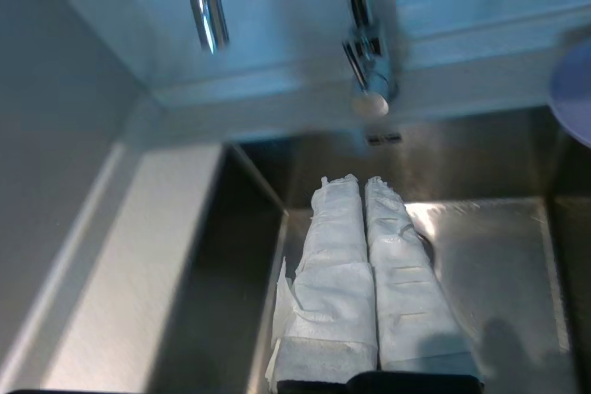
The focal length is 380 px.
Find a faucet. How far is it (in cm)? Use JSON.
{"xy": [366, 50], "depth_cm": 46.9}
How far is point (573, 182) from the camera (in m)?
0.492
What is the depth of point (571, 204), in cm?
50.4
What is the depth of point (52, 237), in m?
0.520
